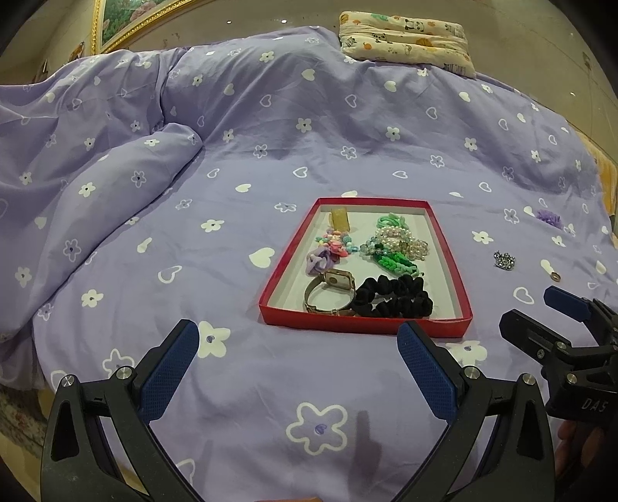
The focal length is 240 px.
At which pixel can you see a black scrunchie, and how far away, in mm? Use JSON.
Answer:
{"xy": [394, 297], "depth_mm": 237}

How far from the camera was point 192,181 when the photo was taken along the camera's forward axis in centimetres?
59.2

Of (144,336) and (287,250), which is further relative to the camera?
(287,250)

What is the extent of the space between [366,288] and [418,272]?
7.5cm

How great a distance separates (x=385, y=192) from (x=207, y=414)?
489mm

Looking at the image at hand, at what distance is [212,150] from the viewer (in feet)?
2.17

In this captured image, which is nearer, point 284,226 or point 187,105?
point 284,226

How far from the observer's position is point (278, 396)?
0.534ft

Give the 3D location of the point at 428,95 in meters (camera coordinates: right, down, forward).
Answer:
(0.375, -0.458, 0.498)

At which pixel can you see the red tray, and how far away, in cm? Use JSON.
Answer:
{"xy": [442, 247], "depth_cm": 28.5}

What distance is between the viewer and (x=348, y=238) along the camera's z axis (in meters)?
0.35

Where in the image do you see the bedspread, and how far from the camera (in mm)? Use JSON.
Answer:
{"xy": [270, 147], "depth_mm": 599}

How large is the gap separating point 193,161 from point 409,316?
71.8cm

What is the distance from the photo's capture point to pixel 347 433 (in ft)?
0.41

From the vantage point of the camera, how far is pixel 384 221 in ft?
1.28

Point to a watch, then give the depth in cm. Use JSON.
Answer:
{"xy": [332, 290], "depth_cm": 27.7}

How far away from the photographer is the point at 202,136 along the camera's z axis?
67.5cm

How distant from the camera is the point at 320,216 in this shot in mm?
433

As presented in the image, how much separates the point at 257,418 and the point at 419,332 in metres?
0.14

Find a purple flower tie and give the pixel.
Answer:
[318, 261]

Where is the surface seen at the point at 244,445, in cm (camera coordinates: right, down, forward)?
(-4.0, 14.1, 13.1)
